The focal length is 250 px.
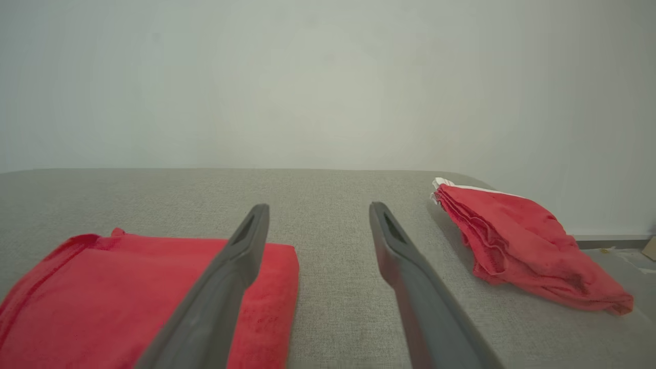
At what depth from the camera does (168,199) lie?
1.180 ft

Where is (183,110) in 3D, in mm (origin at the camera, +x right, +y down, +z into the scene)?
(-344, -222, 592)

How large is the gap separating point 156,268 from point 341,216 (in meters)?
0.21

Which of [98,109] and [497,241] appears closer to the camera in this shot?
[497,241]

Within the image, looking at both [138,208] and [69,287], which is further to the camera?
[138,208]

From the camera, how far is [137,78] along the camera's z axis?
1.819 feet

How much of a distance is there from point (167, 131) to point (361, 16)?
0.52 meters

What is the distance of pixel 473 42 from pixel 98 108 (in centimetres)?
87.6

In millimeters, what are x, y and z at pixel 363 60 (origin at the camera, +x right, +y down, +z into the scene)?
(77, -314, 551)

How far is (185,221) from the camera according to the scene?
1.036 ft

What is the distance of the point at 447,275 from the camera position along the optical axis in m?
0.26

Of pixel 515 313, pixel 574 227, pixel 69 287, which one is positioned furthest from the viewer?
pixel 574 227

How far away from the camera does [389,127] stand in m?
0.62

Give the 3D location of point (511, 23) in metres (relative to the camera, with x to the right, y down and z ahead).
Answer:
(0.393, -0.388, 0.522)

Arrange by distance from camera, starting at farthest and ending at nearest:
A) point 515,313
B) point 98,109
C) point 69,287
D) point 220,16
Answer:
1. point 98,109
2. point 220,16
3. point 515,313
4. point 69,287

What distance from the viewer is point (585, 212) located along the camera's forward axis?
2.468ft

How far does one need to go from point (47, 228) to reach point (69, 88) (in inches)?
18.72

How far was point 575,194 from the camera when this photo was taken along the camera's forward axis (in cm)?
72.3

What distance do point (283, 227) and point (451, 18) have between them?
56.1cm

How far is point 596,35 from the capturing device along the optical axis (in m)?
0.53

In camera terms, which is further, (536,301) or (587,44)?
(587,44)

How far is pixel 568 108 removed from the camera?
60.7 cm

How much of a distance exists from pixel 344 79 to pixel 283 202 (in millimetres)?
361
